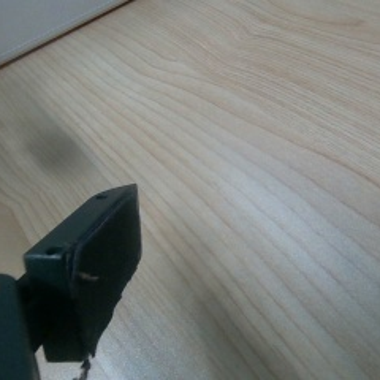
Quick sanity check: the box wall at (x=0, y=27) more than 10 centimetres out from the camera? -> yes
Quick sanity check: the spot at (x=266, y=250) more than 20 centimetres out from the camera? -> no
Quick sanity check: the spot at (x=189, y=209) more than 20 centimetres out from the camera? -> no
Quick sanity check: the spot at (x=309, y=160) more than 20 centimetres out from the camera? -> no
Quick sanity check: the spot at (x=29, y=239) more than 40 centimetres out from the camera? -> no
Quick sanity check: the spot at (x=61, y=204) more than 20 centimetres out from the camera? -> no
